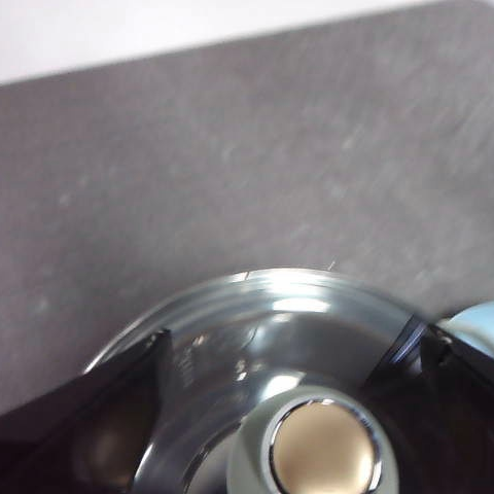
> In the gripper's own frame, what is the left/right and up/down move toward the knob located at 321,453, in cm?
The in-plane displacement from the gripper axis to the knob located at 321,453 amounts to 1 centimetre to the right and 6 centimetres down.
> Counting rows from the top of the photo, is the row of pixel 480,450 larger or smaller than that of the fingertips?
The row number is larger for pixel 480,450.
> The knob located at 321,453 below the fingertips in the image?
Yep.
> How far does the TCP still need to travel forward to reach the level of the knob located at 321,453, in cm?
The axial distance from the jaws to the knob located at 321,453 is 2 centimetres.
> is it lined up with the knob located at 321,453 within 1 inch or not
Nope.
